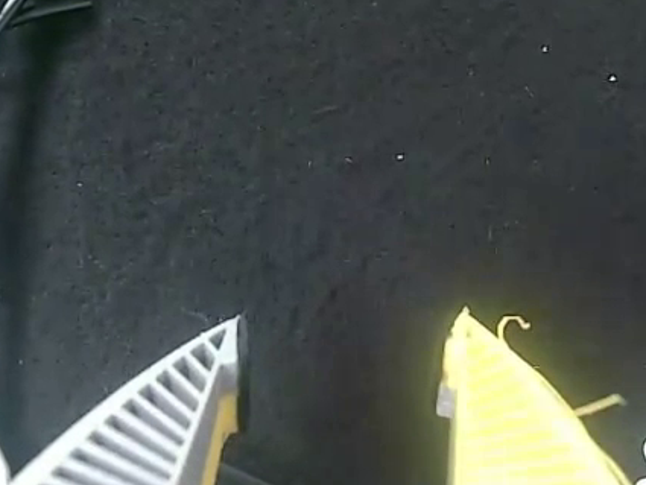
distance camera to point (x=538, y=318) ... 0.184 m
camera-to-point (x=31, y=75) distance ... 0.197 m
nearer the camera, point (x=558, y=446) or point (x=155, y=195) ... point (x=558, y=446)
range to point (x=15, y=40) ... 0.201 m
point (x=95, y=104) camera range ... 0.196 m
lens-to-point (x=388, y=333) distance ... 0.178 m
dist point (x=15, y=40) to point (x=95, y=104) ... 0.032 m
